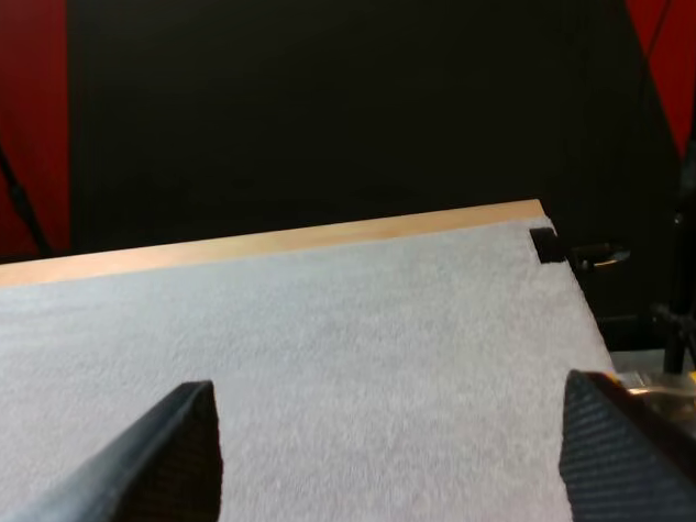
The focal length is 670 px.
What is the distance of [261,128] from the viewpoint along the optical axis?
127.6cm

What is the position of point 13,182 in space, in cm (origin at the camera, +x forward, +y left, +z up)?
(136.0, 66.7, 15.6)

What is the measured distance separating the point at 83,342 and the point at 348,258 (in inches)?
11.65

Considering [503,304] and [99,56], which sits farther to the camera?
[99,56]

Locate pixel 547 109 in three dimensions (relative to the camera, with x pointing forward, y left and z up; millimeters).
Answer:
(1237, -365, 279)

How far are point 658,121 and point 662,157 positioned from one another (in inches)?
2.70

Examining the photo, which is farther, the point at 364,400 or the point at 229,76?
the point at 229,76

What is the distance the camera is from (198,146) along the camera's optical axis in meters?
1.300

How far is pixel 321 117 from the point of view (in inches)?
49.64

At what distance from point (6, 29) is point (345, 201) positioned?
0.688 m

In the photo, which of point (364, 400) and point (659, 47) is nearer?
point (364, 400)

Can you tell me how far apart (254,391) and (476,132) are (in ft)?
2.662

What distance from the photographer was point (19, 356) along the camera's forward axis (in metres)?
0.691

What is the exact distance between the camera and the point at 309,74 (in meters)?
1.234

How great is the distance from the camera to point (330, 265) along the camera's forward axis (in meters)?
0.764

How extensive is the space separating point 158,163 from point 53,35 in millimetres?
284

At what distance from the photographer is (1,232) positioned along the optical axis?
143.6 cm

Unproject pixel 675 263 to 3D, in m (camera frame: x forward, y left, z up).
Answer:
(1.134, -0.554, -0.004)

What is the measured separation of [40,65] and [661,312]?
1227 millimetres

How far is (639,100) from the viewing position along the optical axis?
122.5 cm

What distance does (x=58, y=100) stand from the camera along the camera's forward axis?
1.288 metres
